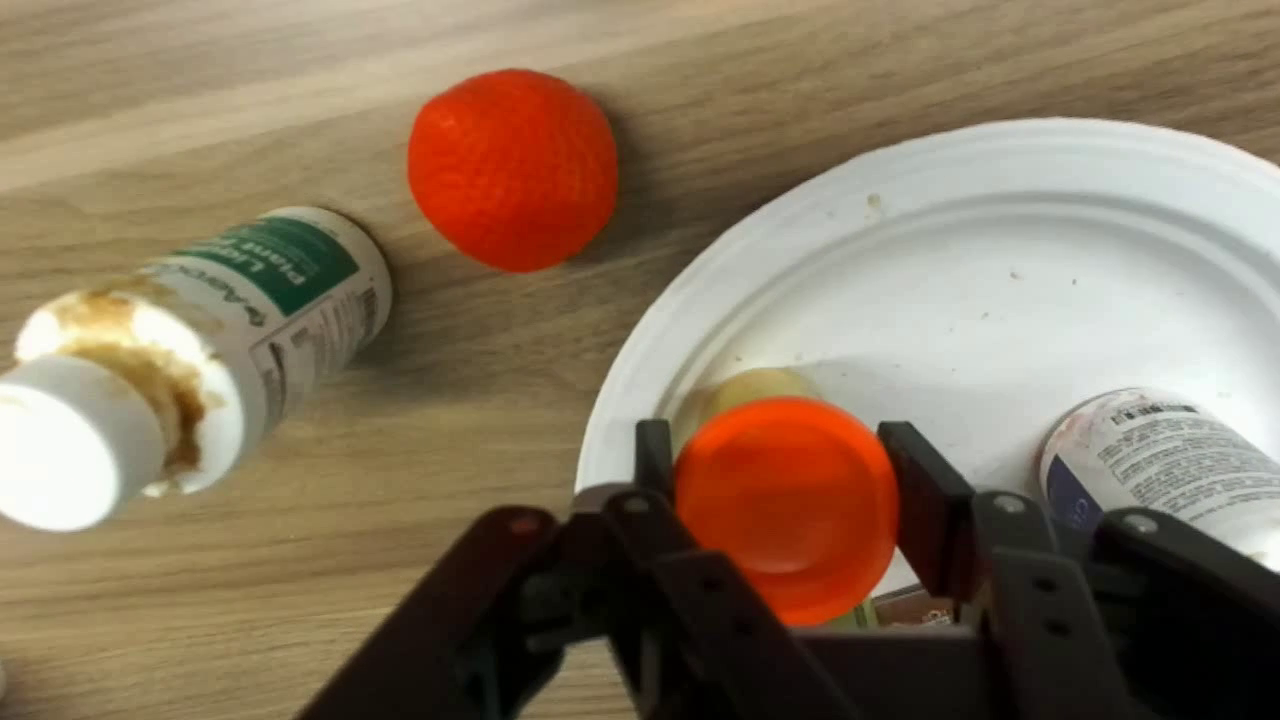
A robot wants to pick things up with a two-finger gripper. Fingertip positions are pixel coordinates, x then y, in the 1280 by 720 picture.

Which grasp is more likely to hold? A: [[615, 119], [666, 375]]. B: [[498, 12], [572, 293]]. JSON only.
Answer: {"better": "B", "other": "finger_hits_object"}

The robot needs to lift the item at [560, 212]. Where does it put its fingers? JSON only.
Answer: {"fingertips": [[442, 40], [611, 275]]}

